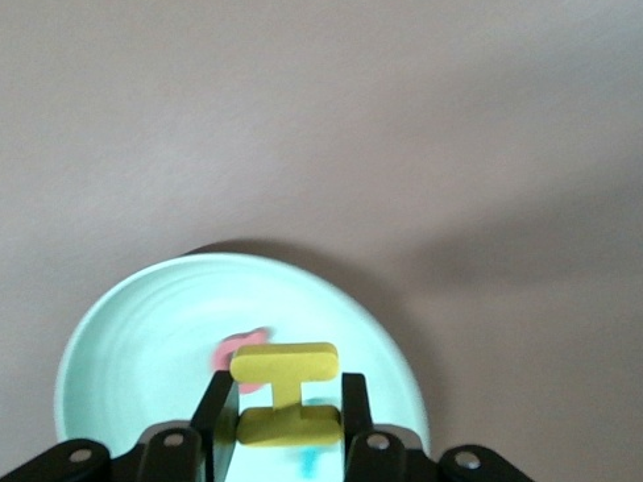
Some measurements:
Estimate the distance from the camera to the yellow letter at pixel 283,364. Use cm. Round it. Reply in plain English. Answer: 14 centimetres, roughly.
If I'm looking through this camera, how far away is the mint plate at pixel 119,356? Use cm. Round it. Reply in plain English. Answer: The camera is 29 centimetres from the mint plate at pixel 119,356.
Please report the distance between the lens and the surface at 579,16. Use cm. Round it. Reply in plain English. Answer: Somewhere near 23 centimetres.
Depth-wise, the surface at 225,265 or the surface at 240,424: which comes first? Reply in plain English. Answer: The nearer one is the surface at 240,424.
